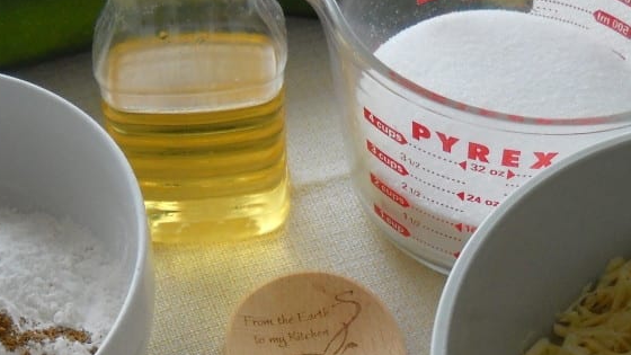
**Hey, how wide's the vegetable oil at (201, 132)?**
6.7 centimetres

